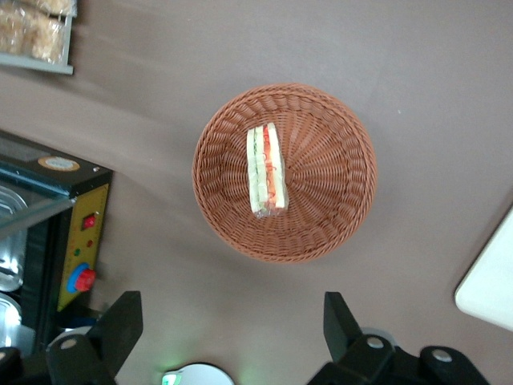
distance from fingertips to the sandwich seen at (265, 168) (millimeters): 306
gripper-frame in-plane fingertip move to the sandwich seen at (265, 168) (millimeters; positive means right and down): 24, -44
